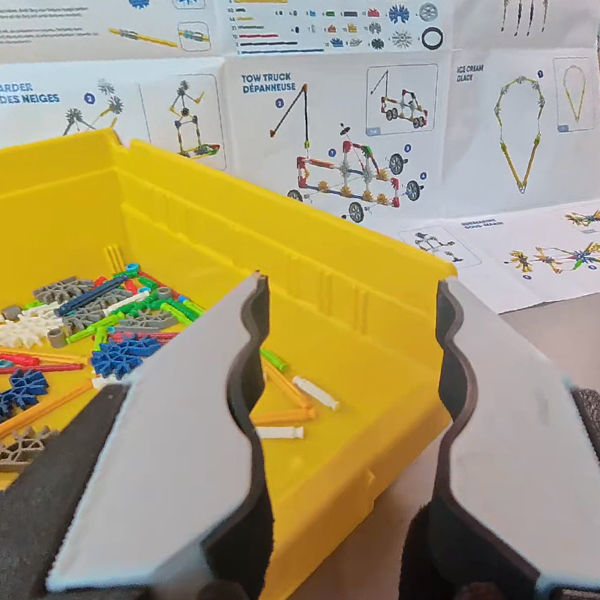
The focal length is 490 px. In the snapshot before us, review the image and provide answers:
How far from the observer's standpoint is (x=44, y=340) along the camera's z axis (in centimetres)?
33.2

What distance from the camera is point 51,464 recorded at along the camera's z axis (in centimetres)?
8.1

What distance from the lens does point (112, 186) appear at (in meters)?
0.376

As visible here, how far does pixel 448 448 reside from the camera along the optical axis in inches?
3.04

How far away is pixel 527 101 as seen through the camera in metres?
0.450

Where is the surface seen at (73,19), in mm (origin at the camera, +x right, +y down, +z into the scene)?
(-135, -172, 339)

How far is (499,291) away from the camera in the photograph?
358 millimetres

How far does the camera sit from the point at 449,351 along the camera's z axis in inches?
3.97

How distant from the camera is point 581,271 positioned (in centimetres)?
37.6

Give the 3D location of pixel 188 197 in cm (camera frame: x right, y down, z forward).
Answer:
(-6.4, -6.1, 31.8)

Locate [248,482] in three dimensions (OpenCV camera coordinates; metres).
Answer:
(-0.007, 0.028, 0.074)

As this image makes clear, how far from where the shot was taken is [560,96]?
1.505ft
